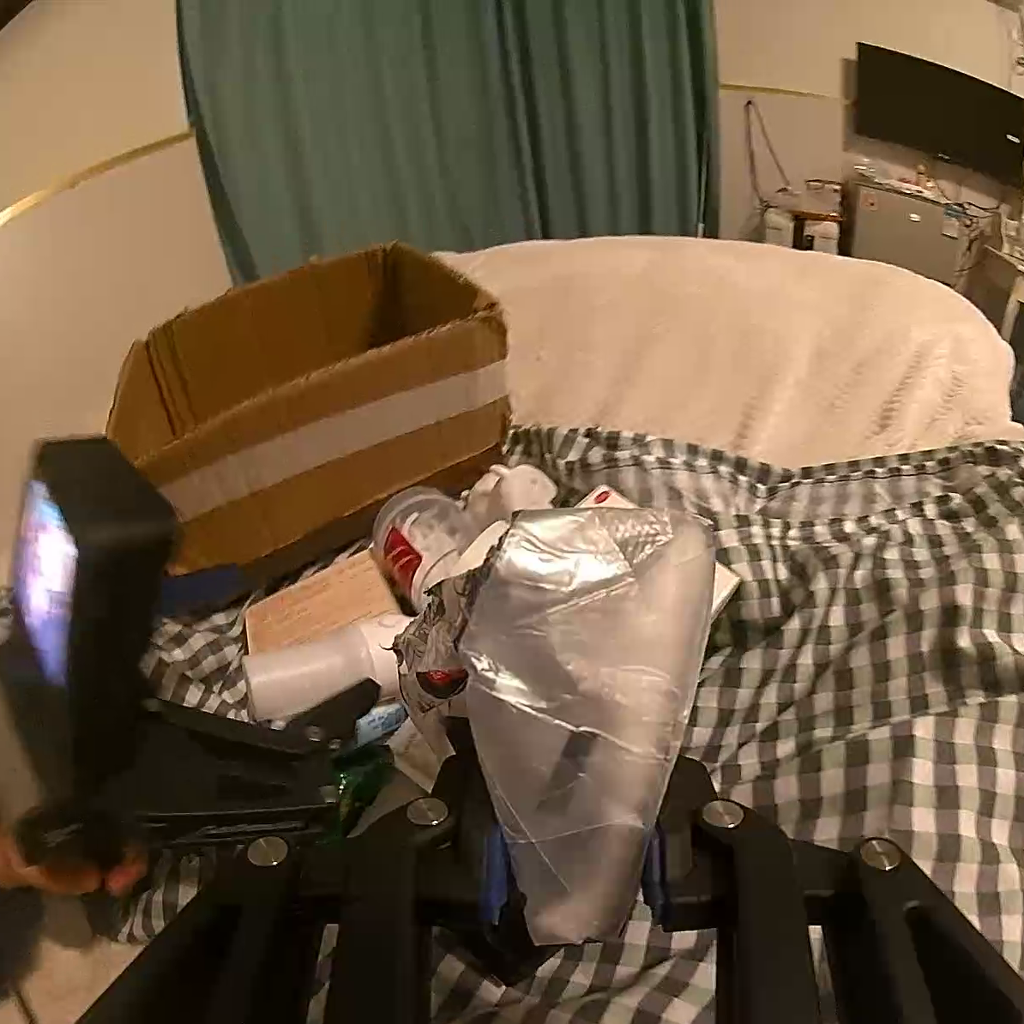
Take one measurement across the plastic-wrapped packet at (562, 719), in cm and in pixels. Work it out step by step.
True size ~ 3.7 cm
Edge pixels: (466, 703), (681, 740)
Size in the image = sqrt((681 - 466)**2 + (740 - 703)**2) = 218 px
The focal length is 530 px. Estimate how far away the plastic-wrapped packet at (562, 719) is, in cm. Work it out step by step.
Distance = focal length * true size / size in the image = 530 * 3.7 / 218 = 9.0 cm
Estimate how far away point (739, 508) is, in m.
0.33
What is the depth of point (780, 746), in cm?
22.6
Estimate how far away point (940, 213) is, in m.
1.15
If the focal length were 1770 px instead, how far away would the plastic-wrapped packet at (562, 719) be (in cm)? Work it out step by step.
Distance = focal length * true size / size in the image = 1770 * 3.7 / 218 = 30.0 cm
